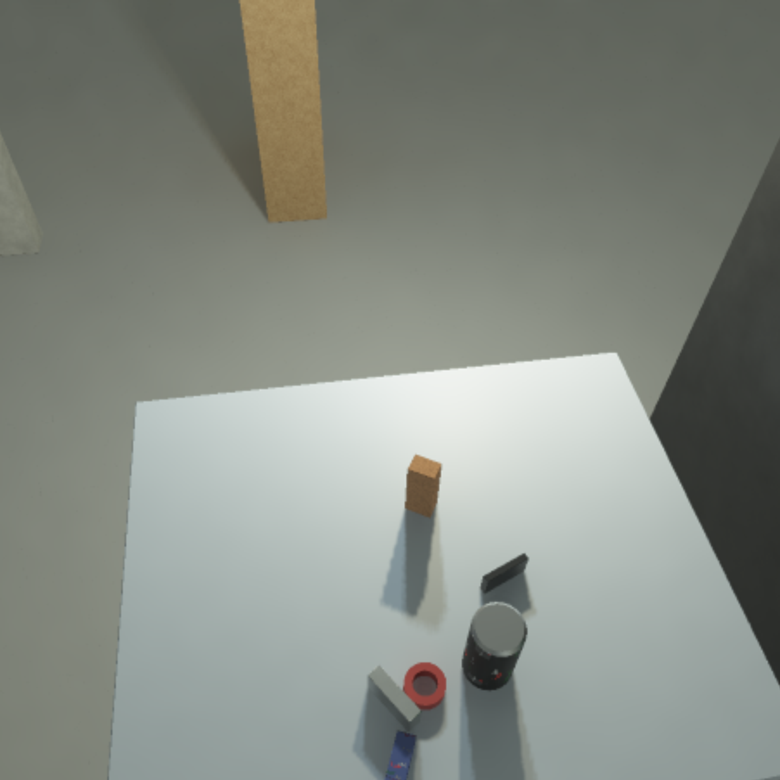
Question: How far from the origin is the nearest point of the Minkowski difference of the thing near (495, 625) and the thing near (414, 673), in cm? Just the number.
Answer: 2.7

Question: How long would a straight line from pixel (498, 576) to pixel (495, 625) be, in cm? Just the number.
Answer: 14.1

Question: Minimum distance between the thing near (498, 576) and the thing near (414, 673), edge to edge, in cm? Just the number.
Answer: 12.7

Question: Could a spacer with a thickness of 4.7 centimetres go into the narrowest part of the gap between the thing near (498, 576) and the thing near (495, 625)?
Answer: yes

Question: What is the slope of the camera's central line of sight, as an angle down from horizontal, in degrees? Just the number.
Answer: 49

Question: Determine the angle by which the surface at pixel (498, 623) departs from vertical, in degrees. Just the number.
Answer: 90

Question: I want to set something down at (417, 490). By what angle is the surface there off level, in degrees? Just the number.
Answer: 90

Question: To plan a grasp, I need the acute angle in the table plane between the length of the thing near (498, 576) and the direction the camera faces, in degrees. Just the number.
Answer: 58

